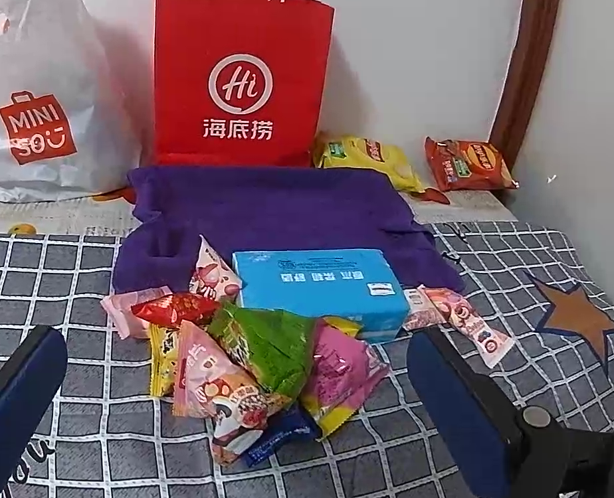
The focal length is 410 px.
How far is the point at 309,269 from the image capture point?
376 mm

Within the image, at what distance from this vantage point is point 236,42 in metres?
0.459

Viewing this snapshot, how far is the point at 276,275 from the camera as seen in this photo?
1.195 feet

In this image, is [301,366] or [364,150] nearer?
[301,366]

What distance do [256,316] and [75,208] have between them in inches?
14.17

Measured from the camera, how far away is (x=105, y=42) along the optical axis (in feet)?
1.611

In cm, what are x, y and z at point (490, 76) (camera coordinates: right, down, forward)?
(38.9, -33.6, 72.8)

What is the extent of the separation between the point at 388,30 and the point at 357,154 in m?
0.224

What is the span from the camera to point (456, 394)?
0.088 metres

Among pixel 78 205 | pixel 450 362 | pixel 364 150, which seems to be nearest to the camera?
pixel 450 362

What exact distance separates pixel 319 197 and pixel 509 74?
0.523 m

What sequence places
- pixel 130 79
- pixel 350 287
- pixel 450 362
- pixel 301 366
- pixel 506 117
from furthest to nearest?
pixel 506 117 > pixel 130 79 > pixel 350 287 > pixel 301 366 > pixel 450 362

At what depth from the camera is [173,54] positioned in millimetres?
448

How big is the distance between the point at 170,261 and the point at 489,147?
0.664 meters

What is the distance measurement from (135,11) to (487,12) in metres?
0.632

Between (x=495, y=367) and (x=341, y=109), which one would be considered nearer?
(x=495, y=367)

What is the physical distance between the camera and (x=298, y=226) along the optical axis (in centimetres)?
52.5

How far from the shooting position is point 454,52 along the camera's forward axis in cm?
67.6

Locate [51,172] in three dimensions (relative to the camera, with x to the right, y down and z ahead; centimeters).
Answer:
(-32.9, -9.6, 45.0)

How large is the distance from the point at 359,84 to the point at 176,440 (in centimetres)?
60.7

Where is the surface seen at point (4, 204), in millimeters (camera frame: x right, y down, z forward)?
(-413, -55, 450)

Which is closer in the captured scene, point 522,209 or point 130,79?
point 130,79

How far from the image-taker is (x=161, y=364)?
1.007ft
